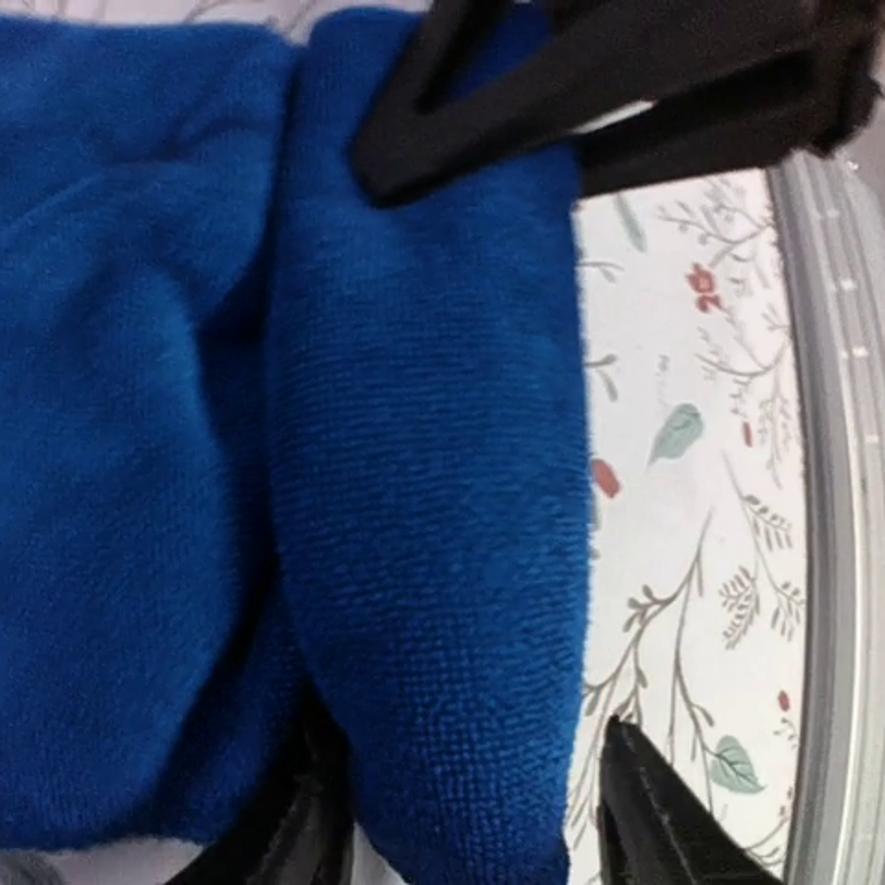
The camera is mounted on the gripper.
How far does the layered blue cloth near (238, 424) lie from the point of view of this shot? I need it in cm. Leave out the unit. 9.1
How much left-right adjustment before the fingers are lined up with the layered blue cloth near (238, 424)? I need it in cm. Leave out the unit. Use signs: + is left. 3.6
How far above or below the gripper's pointing line does the layered blue cloth near (238, 424) sit in the in-hand camera? I need it in cm. Leave out the unit. Use signs: + is down. -4.9
